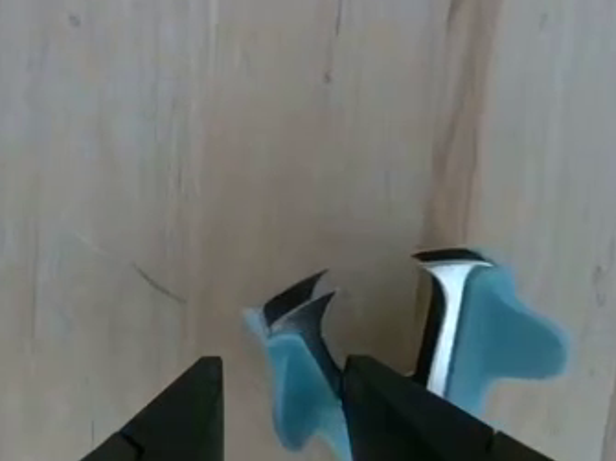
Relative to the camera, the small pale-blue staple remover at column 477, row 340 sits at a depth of 129 millimetres.
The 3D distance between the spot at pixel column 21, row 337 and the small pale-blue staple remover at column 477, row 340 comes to 96 millimetres.
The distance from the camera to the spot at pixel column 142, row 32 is 118 millimetres.
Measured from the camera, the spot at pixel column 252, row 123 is 123 millimetres away.
